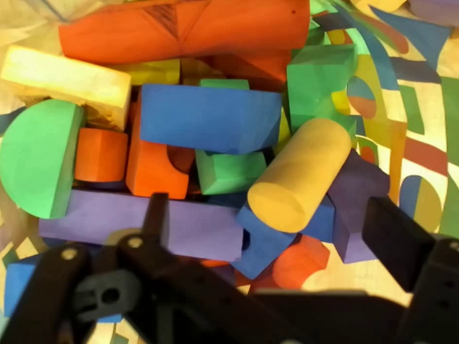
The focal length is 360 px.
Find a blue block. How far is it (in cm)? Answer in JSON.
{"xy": [209, 118], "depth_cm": 21.8}
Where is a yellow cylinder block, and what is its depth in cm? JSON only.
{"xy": [302, 173], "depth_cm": 21.3}
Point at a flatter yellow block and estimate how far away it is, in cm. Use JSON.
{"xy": [155, 73], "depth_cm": 26.0}
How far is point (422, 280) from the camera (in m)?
0.091
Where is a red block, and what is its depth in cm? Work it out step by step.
Location: (186, 29)
Endpoints: (60, 37), (309, 16)
Span in the image = sqrt((309 - 60)^2 + (37 - 16)^2) = 250 px
Actual span ≈ 15.2 cm
Depth = focal length * actual span / span in the image = 360 * 15.2 / 250 = 21.9 cm
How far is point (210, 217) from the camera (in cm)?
25.5
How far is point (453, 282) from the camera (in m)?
0.090
